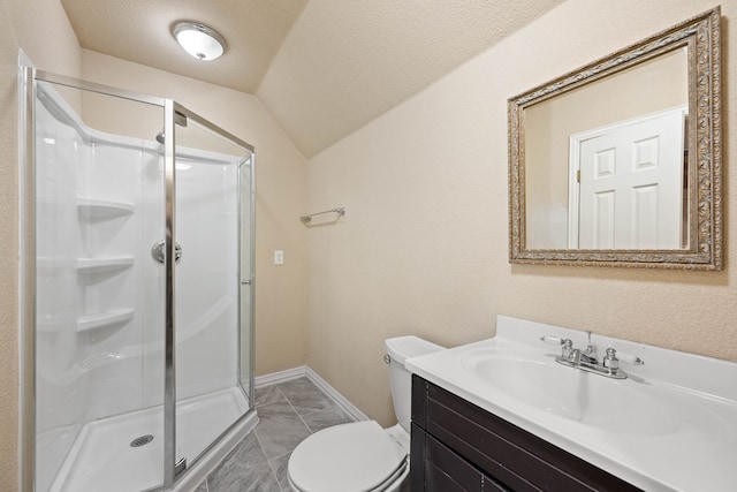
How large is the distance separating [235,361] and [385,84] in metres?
2.15

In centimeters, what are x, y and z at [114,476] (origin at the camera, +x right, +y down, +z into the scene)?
(-123, 111, 149)

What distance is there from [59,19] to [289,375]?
2.74m

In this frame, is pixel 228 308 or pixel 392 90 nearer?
pixel 392 90

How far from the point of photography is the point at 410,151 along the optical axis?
1.67 meters

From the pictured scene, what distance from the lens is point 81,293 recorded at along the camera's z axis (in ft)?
5.82

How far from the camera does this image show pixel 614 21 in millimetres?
919

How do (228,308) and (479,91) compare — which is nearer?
(479,91)

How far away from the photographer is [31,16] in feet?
4.09

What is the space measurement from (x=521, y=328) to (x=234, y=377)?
6.74 ft

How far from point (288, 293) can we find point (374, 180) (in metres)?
1.41

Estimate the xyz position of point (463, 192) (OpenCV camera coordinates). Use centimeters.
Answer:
(43, -24, 138)

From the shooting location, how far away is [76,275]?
1726 millimetres

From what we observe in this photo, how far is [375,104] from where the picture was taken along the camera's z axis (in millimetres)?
1837

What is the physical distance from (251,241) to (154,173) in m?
0.73

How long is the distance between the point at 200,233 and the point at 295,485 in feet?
5.68

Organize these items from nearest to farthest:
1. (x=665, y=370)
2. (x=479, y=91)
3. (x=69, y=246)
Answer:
(x=665, y=370) < (x=479, y=91) < (x=69, y=246)

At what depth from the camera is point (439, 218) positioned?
1505mm

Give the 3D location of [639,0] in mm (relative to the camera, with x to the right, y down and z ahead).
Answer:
(761, -689, 866)

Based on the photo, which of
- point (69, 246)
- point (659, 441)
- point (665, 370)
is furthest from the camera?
point (69, 246)

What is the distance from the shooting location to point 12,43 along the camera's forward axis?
1099mm

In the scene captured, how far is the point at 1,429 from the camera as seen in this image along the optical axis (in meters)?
1.04

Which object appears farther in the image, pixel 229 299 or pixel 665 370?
pixel 229 299
